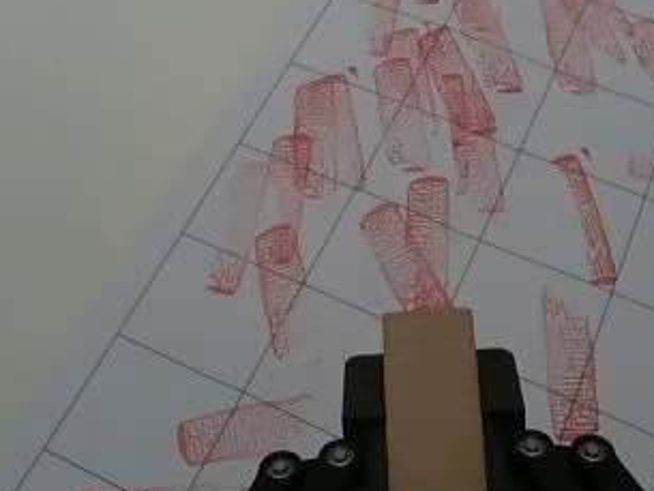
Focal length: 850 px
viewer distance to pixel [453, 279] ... 23.0 centimeters
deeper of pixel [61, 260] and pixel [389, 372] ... pixel [61, 260]
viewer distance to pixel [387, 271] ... 23.3 centimeters
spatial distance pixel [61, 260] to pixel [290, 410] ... 7.7 centimeters
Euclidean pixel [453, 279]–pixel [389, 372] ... 7.5 centimeters
